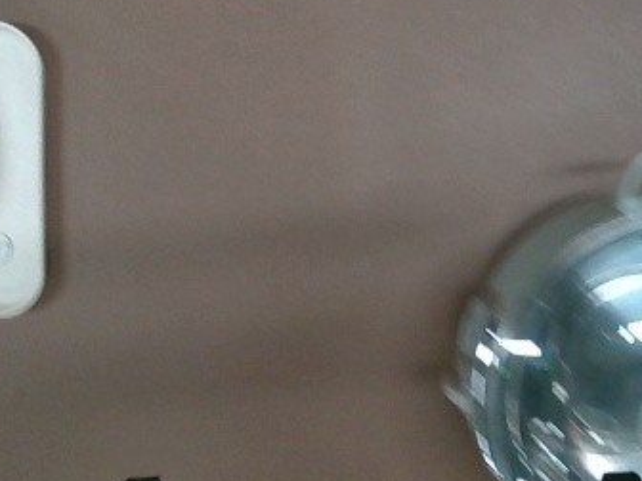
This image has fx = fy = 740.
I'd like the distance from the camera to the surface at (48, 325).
Estimated at 602 millimetres.
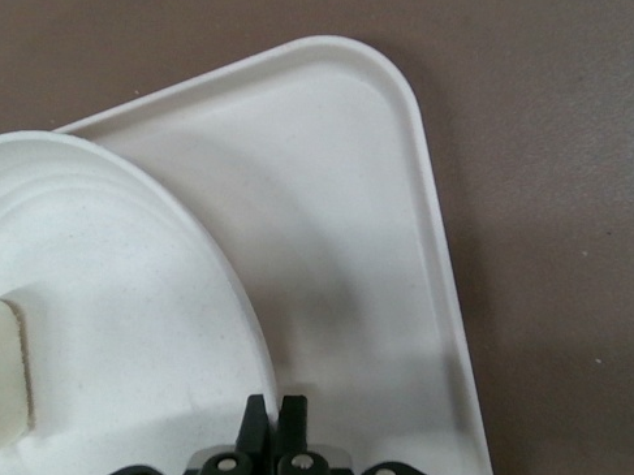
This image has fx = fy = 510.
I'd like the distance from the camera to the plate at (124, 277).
Estimated at 174 millimetres.
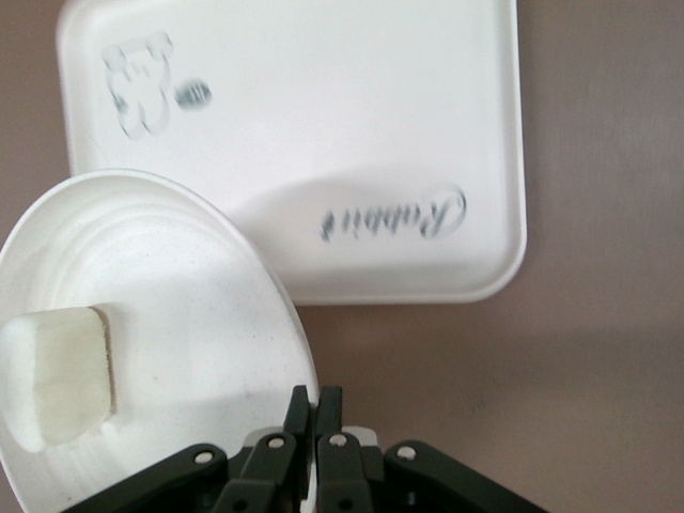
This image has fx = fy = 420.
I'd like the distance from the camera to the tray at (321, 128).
Estimated at 249 millimetres.
